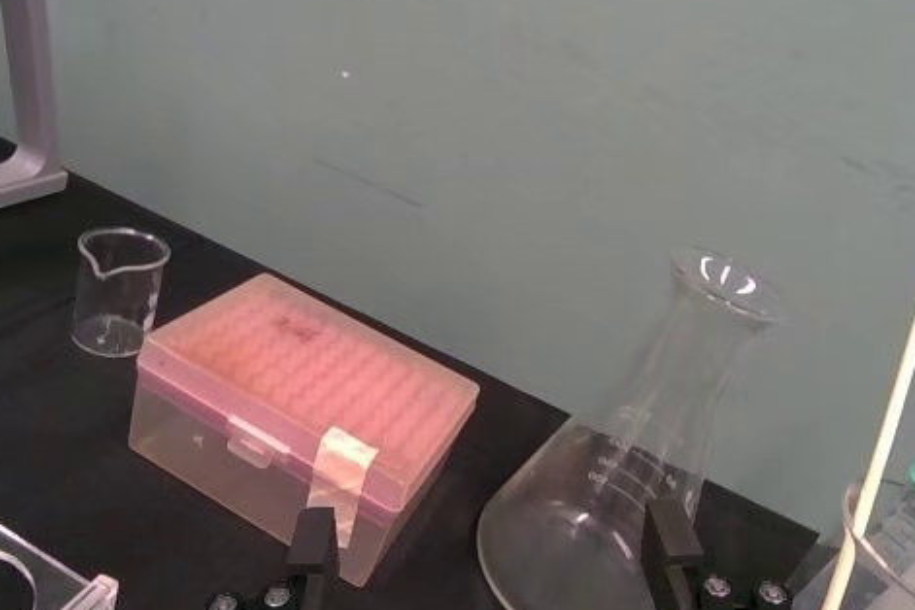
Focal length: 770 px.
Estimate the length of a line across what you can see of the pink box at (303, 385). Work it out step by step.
Real span ≈ 9.4 cm
Edge pixels: (230, 509), (346, 316)
Span in the image = √((346 - 230)² + (509 - 316)²) = 225 px
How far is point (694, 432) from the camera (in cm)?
27.0
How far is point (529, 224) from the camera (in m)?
0.678
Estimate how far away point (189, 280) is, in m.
0.429
